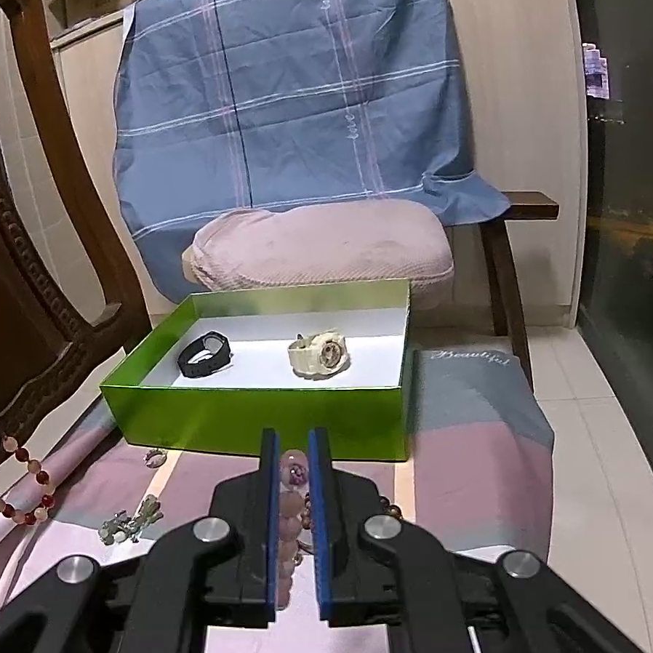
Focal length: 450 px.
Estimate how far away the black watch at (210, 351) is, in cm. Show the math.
True span ≈ 6.8 cm
Endpoints: (179, 370), (228, 341)
Span in the image = √((228 − 179)² + (370 − 341)²) = 57 px
Depth = focal length × true span ÷ span in the image = 450 × 6.8 ÷ 57 = 53.7 cm
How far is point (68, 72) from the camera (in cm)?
117.1
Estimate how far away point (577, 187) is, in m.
1.02
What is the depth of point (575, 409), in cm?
92.7
